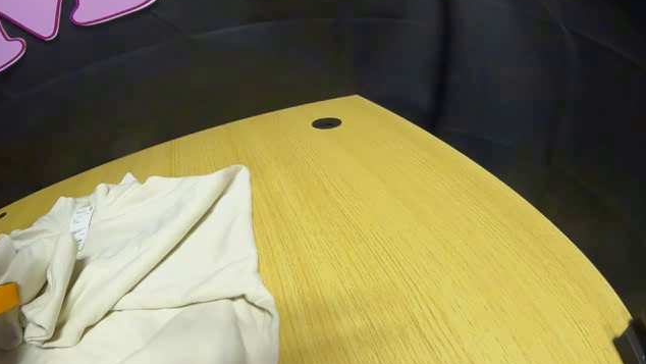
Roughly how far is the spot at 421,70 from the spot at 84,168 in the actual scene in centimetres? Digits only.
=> 78.7
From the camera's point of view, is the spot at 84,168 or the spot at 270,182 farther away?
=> spot at 84,168
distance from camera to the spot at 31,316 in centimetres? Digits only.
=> 20.3
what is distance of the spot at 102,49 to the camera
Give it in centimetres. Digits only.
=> 44.1
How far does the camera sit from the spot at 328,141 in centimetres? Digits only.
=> 54.5
